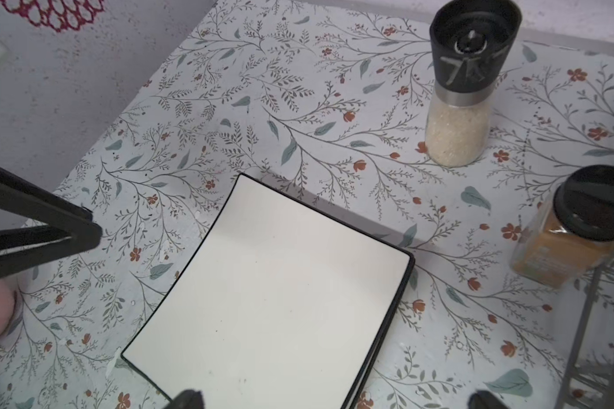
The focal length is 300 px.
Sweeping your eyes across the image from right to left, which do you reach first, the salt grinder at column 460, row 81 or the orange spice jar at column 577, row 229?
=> The orange spice jar
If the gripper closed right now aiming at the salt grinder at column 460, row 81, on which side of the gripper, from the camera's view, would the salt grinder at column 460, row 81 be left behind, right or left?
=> Right
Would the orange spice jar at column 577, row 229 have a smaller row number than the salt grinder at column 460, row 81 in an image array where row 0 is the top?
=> No
